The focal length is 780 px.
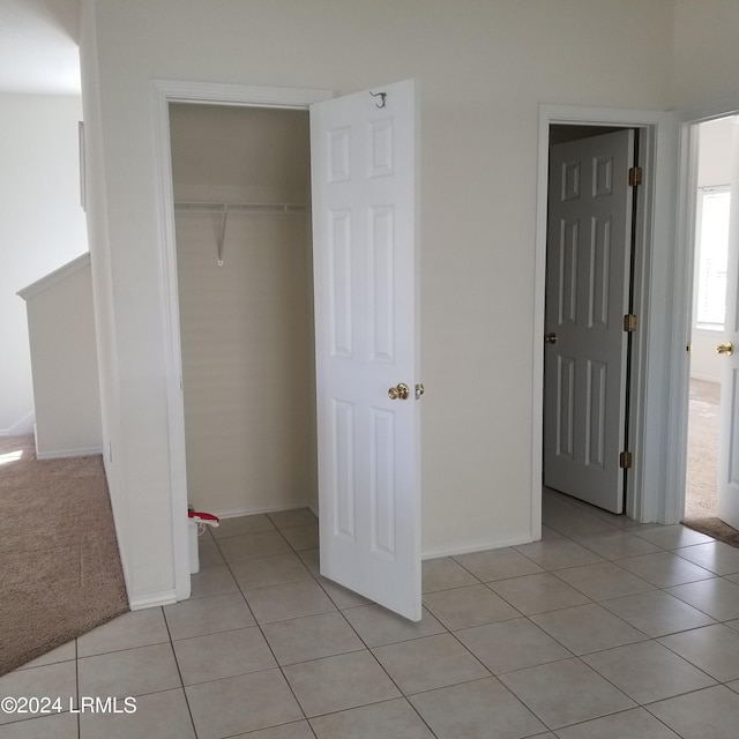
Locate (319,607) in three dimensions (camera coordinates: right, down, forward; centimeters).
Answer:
(-20, 94, 310)

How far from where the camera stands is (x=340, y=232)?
3.07 m

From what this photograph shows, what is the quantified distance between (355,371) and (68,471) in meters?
2.89

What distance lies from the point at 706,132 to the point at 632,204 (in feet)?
16.0

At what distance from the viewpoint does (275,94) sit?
10.2 ft

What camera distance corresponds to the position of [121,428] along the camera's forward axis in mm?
3070

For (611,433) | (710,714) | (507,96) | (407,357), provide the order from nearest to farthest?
(710,714) < (407,357) < (507,96) < (611,433)

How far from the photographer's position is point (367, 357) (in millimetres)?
3033

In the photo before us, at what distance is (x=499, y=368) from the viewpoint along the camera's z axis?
362cm

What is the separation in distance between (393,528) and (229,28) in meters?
2.04

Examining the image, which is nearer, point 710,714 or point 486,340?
point 710,714

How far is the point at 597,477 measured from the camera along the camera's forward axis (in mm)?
4254

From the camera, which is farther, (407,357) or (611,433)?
(611,433)

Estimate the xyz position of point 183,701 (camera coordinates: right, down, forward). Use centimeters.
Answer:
(-58, 104, 245)

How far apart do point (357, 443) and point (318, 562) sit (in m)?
0.73

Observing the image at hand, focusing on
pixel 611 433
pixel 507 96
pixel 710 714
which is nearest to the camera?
pixel 710 714

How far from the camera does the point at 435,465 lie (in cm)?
357

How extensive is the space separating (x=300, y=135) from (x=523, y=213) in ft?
3.77

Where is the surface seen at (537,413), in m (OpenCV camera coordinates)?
(0.80, 0.21, 3.71)

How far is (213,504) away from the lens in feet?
13.8

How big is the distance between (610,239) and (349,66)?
5.45 ft

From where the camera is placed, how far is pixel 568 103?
3568mm

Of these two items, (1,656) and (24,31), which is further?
(24,31)
